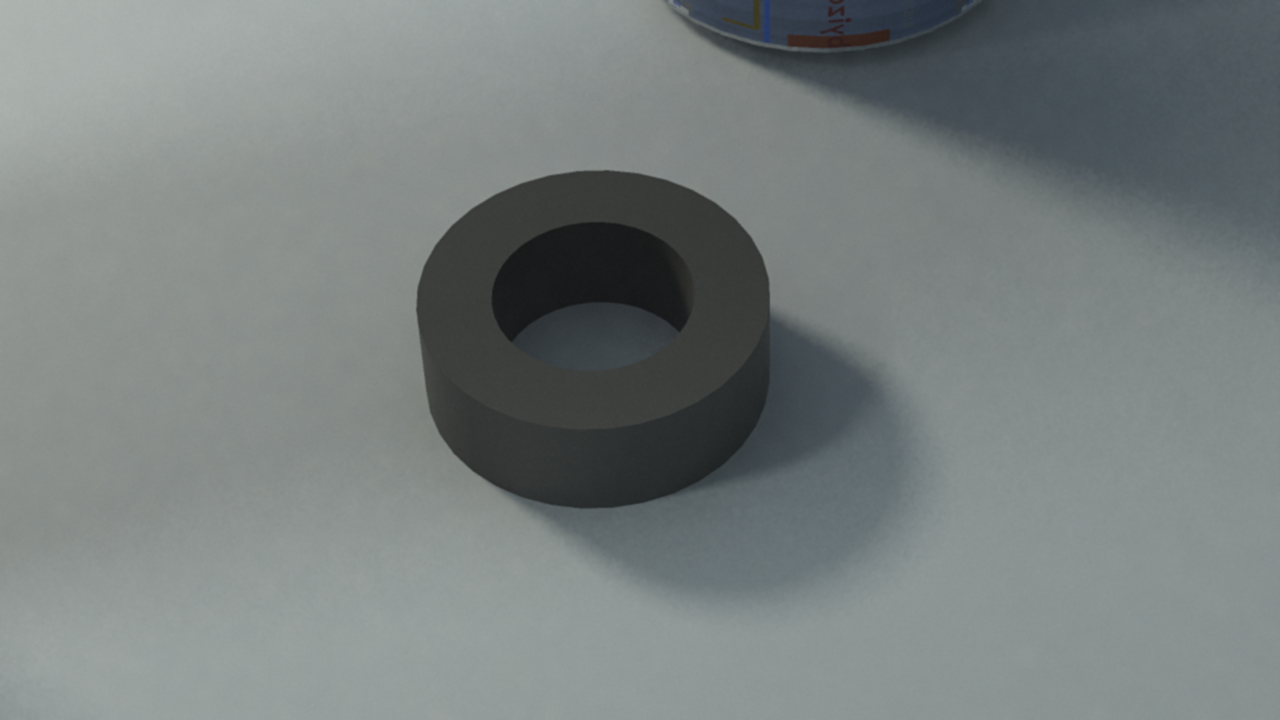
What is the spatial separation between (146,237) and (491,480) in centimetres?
8.2

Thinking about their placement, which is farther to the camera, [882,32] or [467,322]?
[882,32]

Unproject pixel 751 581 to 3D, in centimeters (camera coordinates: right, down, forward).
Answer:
(1.7, 3.4, 44.9)

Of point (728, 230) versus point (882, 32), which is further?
point (882, 32)

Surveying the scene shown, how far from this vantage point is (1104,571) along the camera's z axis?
0.449m

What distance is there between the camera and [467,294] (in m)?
0.465

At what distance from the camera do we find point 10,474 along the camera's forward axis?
467mm

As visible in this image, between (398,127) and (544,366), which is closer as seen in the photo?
(544,366)

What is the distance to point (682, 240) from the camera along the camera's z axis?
47.1 cm

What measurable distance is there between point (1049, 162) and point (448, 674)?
14.5 centimetres

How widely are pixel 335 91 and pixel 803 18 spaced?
8.4 cm

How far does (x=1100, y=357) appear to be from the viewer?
1.566 feet

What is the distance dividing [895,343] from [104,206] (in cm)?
13.8

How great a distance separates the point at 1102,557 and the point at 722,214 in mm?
82

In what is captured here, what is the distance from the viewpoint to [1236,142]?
1.672ft

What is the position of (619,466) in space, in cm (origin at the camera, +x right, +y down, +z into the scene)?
(-0.3, 1.6, 45.2)

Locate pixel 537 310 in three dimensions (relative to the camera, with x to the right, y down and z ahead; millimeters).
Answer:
(-17, -8, 485)

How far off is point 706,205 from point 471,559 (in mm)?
70

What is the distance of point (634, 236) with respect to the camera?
1.558 feet

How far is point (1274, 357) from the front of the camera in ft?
1.563

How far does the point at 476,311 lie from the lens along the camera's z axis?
1.516 feet
